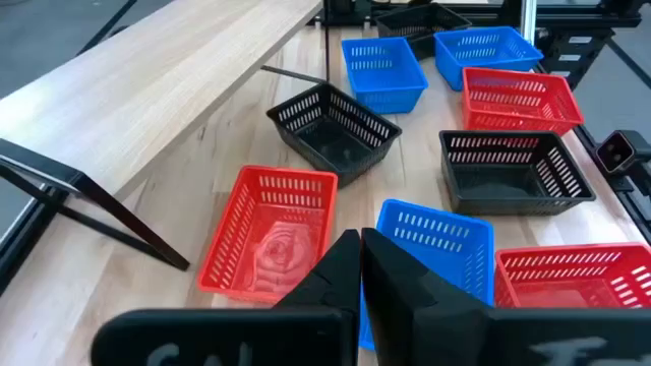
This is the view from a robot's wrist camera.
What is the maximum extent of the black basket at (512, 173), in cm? Somewhere around 16.3 centimetres.
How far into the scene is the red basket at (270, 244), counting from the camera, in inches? Roughly 15.4 inches from the viewpoint.
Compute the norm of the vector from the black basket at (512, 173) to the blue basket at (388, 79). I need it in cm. About 27.8 centimetres, straight-line.
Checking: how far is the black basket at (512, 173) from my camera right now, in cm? It's about 46.8 centimetres away.
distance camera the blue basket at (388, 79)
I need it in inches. 24.2 inches from the camera.
